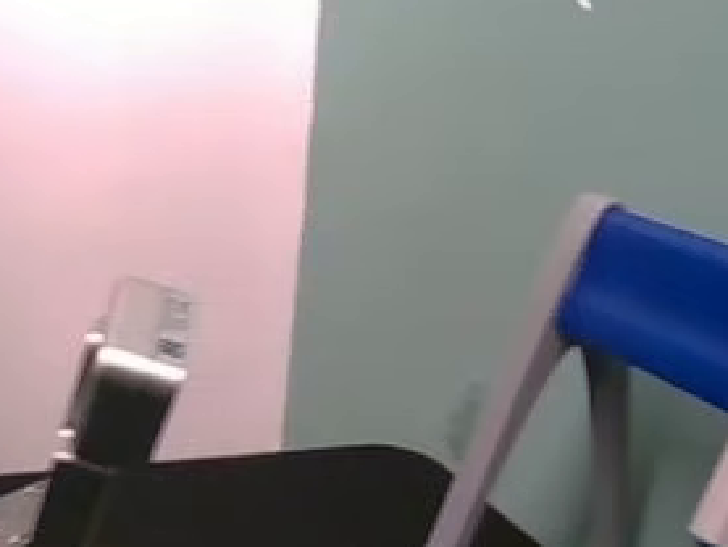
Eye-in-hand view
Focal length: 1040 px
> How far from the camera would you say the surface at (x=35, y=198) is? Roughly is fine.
101 cm
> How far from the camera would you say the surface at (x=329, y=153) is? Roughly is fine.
107 cm
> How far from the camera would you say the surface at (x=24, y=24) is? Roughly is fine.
96 cm
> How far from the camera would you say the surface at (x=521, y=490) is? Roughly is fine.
78 cm
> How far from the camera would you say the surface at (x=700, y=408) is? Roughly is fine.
63 cm
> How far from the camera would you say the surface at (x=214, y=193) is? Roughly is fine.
108 cm
